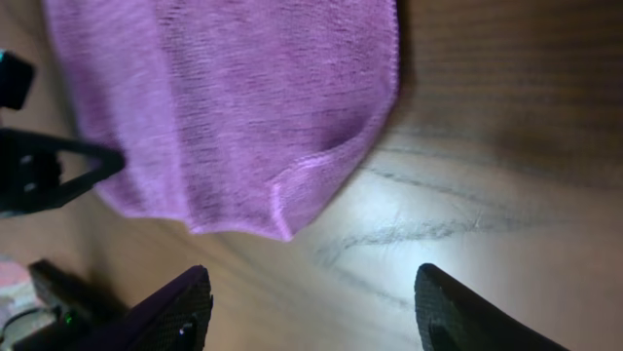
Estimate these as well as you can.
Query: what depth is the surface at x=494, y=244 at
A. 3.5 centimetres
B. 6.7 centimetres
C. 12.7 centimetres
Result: C
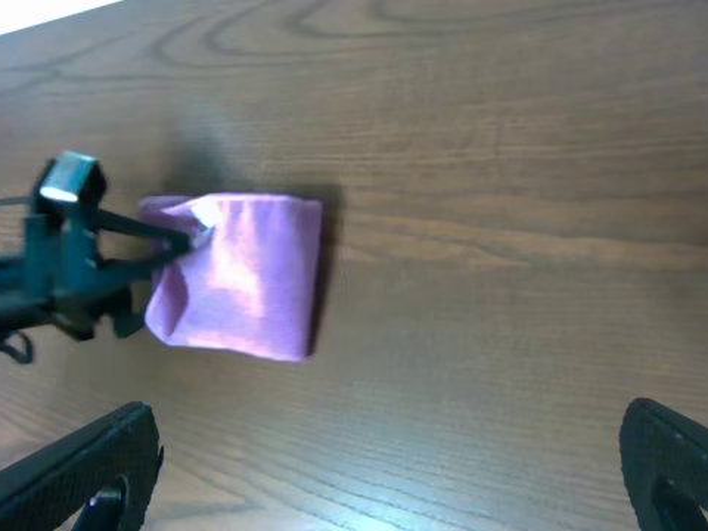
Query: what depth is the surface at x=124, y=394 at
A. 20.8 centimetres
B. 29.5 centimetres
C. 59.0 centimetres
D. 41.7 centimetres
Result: D
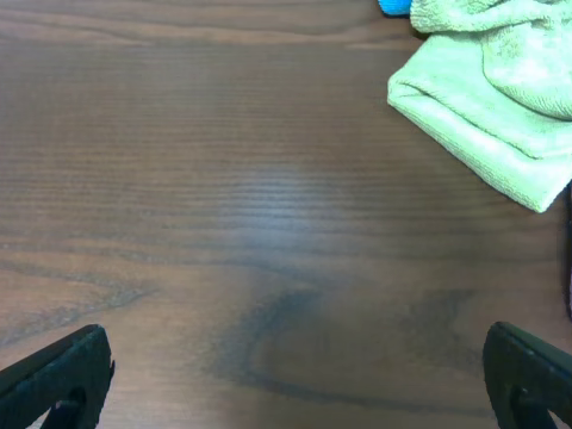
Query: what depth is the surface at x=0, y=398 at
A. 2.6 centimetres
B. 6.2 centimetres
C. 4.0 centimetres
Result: B
